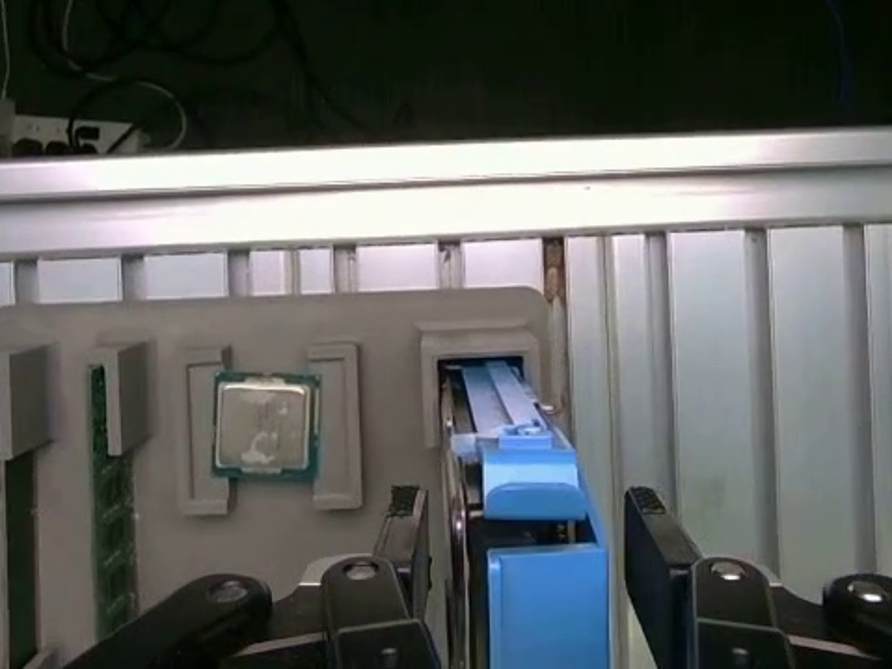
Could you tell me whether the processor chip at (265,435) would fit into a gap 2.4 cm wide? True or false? False
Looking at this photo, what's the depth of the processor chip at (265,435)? 255 mm
